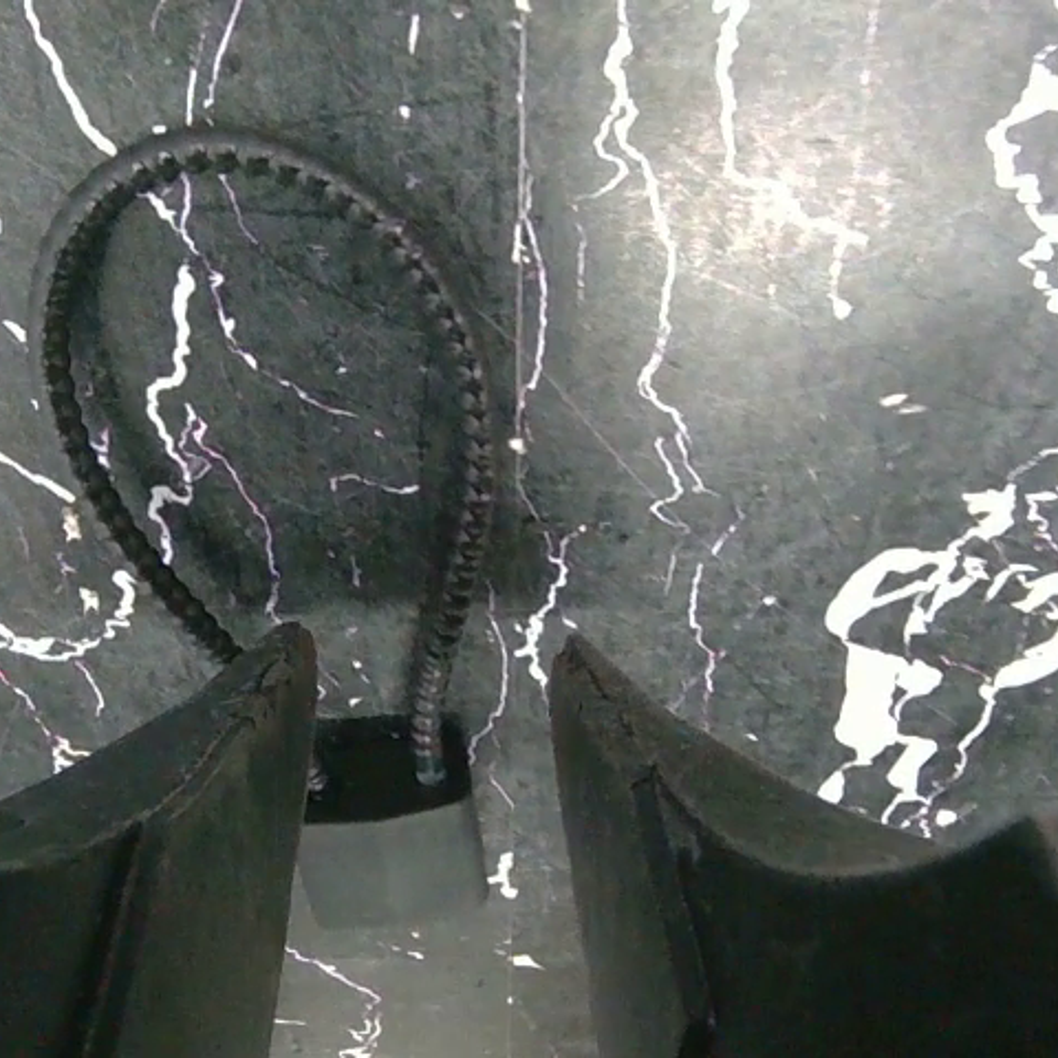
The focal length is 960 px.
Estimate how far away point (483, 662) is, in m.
0.17
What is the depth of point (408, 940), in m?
0.22
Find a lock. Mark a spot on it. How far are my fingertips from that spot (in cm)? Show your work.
Where the fingertips would meet: at (428, 651), depth ~ 14.9 cm
Lock: at (393, 854), depth ~ 17.1 cm
Ahead = object depth - fingertip depth = 17.1 - 14.9 = 2.2 cm
Right of the fingertips ~ -0.7 cm
Down from the fingertips ~ 3.9 cm
Distance = sqrt(ahead**2 + right**2 + down**2) = sqrt(2.2**2 + (-0.7)**2 + 3.9**2) = 4.5 cm
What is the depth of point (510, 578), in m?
0.15
